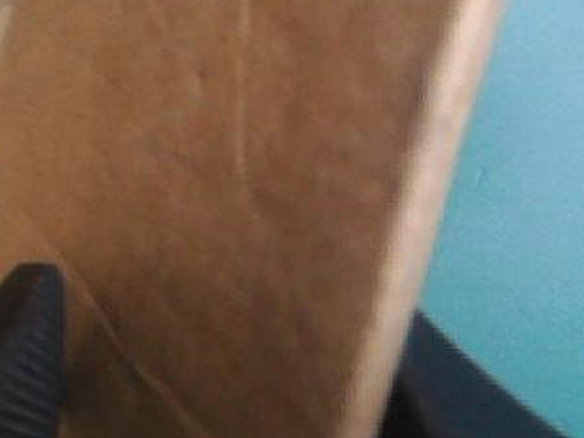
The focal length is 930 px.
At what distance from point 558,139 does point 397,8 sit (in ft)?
0.362

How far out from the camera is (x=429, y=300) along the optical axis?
0.636 feet

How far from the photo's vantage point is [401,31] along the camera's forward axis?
8.1cm

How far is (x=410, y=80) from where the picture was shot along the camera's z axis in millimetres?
80

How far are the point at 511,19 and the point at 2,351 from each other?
0.119 meters

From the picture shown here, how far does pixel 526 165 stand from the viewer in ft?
0.609

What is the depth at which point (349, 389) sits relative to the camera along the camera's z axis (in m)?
0.087

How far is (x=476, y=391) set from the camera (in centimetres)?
9.5

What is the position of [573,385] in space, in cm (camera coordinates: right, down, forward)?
(5.5, 3.2, 20.1)

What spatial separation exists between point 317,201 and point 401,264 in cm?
1.0

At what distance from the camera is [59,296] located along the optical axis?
11.5cm

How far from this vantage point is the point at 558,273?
0.632 ft

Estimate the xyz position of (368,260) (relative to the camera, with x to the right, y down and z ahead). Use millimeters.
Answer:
(7, 3, 84)

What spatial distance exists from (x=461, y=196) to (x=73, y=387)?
9.1 cm

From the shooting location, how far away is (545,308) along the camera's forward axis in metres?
0.195

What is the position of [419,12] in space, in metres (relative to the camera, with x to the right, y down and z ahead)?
(0.011, -0.018, 0.080)
